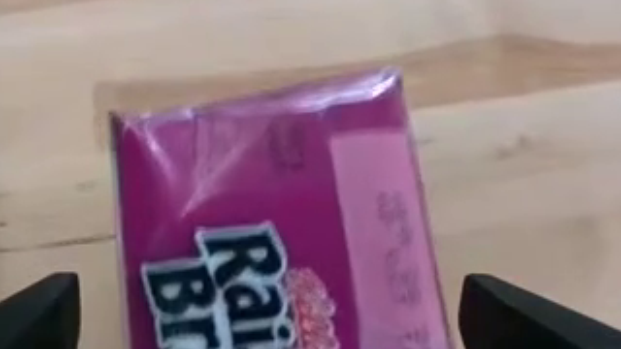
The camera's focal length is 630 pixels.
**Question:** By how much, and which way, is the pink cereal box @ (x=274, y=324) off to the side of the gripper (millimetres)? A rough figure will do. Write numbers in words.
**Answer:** three millimetres to the left

